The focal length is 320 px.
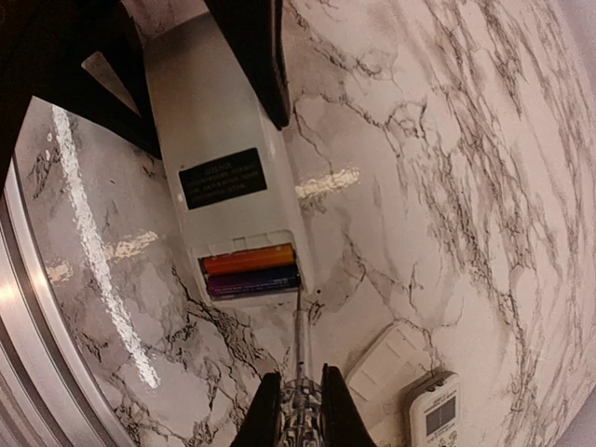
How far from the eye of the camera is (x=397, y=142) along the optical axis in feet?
0.631

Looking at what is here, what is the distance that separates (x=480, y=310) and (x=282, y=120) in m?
0.218

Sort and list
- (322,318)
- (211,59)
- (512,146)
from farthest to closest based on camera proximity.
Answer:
(512,146) > (322,318) > (211,59)

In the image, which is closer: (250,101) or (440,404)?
(250,101)

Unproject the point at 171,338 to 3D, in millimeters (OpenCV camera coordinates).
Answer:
(-61, 60, 150)

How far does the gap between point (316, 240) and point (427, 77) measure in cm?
14.5

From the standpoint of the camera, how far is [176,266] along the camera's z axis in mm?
151

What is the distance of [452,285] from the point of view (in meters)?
0.211

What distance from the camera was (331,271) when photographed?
17.8 centimetres

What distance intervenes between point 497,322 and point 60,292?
0.320 metres

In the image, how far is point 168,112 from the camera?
125 millimetres

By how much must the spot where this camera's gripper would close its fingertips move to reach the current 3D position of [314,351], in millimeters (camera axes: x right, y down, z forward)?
(11, 24, 82)

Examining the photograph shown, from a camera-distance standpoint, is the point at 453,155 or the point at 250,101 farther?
the point at 453,155

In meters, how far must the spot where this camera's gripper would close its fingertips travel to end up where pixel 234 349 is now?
0.076

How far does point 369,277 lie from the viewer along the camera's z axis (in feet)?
0.611

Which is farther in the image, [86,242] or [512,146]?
[512,146]

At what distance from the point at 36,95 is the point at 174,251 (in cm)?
9.6

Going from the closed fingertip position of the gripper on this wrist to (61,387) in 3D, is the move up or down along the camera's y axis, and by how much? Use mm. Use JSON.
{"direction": "down", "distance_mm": 39}

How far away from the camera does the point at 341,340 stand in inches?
7.12

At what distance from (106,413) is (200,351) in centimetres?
7.0

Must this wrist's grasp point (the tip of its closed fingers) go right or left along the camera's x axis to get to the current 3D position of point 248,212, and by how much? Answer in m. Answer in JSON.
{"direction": "left", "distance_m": 0.020}

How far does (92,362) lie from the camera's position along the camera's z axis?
0.443ft

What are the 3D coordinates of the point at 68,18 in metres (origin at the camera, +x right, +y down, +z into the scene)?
(-0.067, -0.061, 0.067)

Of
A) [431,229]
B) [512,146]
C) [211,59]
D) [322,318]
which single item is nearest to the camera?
[211,59]

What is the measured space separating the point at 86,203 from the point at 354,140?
5.90 inches

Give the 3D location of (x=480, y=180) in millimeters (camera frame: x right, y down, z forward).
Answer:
(147, -32, 220)

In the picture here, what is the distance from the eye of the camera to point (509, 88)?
0.240 meters
